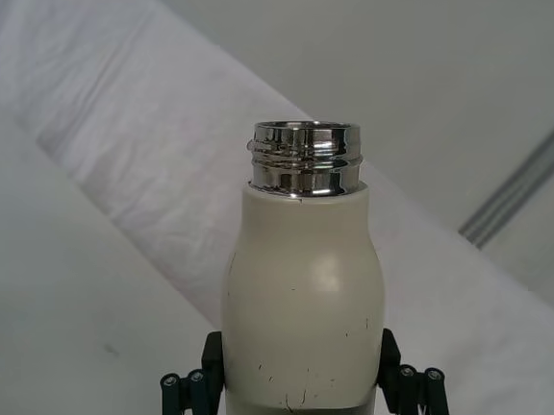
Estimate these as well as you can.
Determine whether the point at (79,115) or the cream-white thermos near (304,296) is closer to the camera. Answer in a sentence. The closer one is the cream-white thermos near (304,296).
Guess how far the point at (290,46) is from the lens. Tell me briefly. 83.2cm, roughly.
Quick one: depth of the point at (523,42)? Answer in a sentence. The point at (523,42) sits about 67.4cm away.
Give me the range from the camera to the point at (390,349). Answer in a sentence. It's about 15.6cm away.
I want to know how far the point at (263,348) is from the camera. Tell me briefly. About 13.6cm from the camera.
